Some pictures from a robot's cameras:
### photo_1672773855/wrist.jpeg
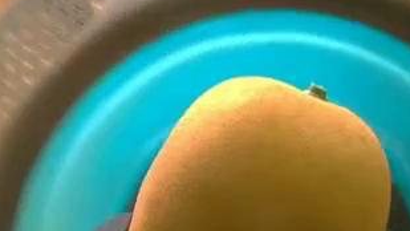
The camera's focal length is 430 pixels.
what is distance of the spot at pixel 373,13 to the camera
16.0 centimeters from the camera.
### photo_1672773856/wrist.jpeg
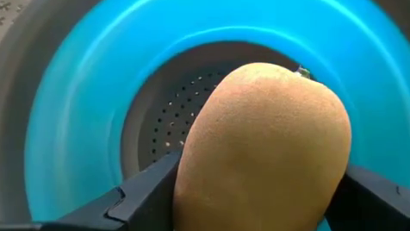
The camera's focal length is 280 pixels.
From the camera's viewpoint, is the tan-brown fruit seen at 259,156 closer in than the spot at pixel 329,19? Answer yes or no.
yes
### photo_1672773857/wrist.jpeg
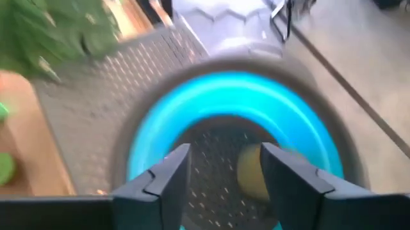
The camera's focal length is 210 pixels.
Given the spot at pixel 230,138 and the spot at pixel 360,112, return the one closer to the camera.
That's the spot at pixel 230,138.
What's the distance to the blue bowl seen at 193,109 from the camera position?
I'd estimate 21.4 centimeters.
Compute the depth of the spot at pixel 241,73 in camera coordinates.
The camera is 20.3 centimeters from the spot at pixel 241,73.
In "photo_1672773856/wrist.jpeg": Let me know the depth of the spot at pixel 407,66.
Around 12.6 centimeters.
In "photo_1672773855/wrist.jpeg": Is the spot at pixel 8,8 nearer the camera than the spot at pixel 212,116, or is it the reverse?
The spot at pixel 212,116 sits closer.
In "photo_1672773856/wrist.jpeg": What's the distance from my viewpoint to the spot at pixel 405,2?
Depth: 11.7 centimeters.
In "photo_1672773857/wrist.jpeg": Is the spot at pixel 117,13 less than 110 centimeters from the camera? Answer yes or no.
yes
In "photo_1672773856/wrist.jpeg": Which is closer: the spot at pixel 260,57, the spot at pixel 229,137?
The spot at pixel 229,137 is closest.
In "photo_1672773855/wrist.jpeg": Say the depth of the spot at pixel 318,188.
I'd estimate 7.2 centimeters.
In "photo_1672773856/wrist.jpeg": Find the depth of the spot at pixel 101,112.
Estimated at 14.4 centimeters.
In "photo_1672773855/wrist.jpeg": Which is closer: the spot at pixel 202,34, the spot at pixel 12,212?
The spot at pixel 12,212, by the look of it.
